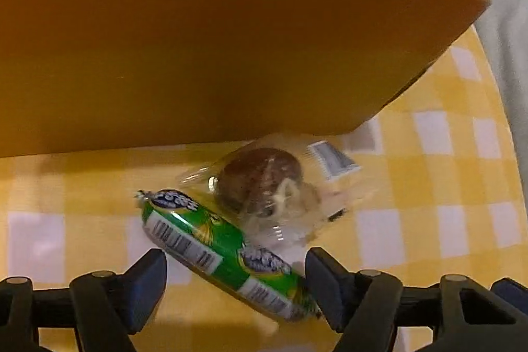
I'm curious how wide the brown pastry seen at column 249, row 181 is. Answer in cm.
3.3 centimeters
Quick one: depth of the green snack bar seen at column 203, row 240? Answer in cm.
15.3 centimeters
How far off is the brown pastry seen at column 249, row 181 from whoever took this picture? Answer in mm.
156 millimeters
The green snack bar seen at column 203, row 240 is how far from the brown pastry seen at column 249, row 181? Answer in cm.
3.0 centimeters
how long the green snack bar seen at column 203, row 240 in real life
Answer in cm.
9.2 centimeters
